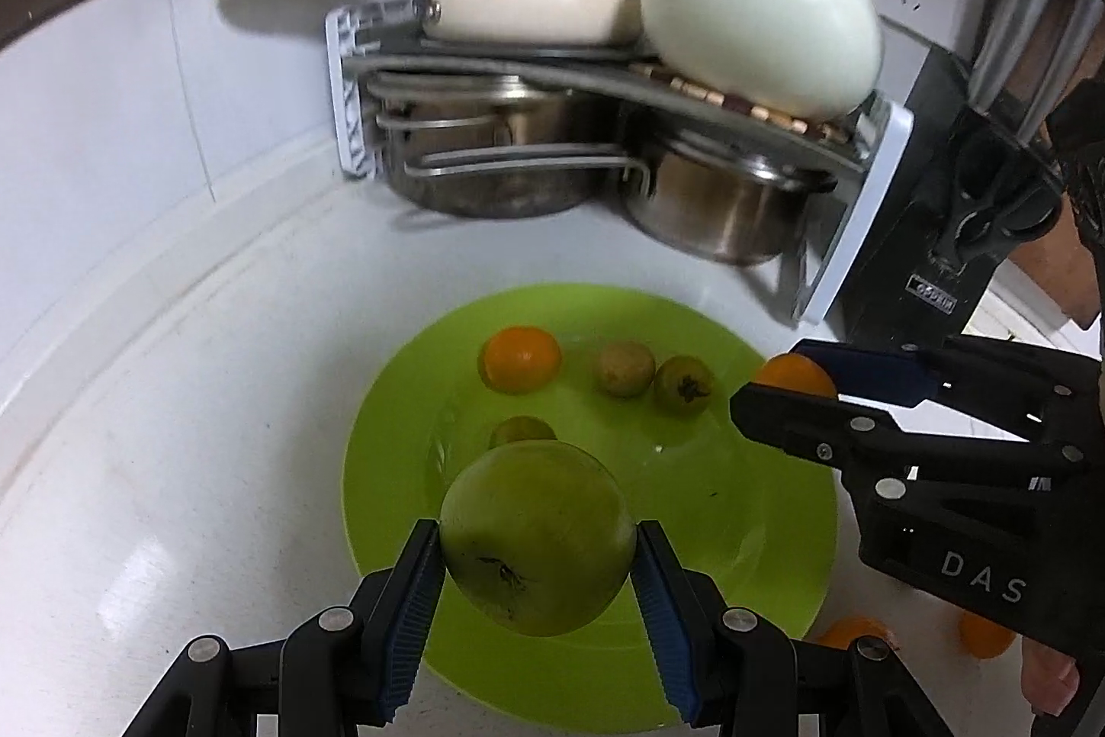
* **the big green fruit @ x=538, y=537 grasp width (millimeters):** 46
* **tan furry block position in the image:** Not in this picture.
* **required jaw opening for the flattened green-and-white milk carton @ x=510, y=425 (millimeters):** Not in view.
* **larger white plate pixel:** Larger white plate not visible.
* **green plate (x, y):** x=771, y=526
